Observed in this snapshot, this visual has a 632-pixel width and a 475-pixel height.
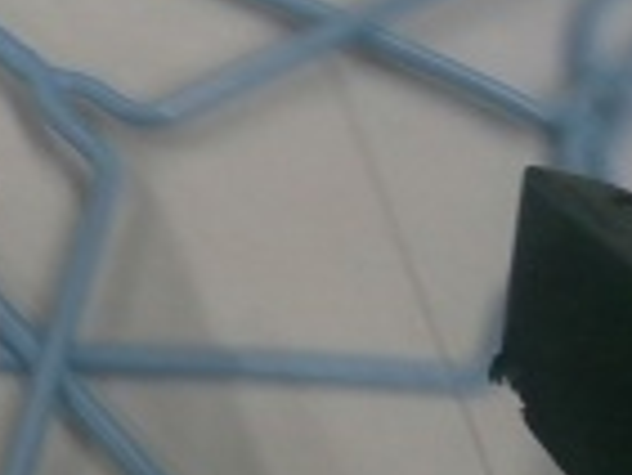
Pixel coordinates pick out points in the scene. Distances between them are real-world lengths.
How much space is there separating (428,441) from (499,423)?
0.014m

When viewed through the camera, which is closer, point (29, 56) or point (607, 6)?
point (29, 56)

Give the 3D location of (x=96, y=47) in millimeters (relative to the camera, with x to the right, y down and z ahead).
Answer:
(-41, -36, 177)

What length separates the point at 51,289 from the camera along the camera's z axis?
6.50 inches

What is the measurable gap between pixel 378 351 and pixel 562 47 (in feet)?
0.244

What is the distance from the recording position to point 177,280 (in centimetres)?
17.1

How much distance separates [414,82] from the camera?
0.193 metres

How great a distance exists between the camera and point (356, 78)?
19.0 cm

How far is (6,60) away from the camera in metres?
0.172

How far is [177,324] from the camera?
0.169m

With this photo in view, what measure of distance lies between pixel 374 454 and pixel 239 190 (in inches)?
2.05

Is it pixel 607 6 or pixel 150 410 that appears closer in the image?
pixel 150 410

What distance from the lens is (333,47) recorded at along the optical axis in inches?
7.49

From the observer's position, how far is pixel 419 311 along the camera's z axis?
0.182 meters

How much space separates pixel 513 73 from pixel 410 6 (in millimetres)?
24

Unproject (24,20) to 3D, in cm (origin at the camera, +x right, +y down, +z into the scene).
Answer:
(-5.4, -4.1, 17.5)

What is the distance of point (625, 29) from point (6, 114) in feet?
0.412

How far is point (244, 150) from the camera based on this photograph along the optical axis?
180 mm

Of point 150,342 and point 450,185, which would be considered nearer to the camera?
point 150,342

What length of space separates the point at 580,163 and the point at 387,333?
5.1cm

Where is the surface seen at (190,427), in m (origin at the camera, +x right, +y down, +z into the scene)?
(-0.022, 0.032, 0.166)
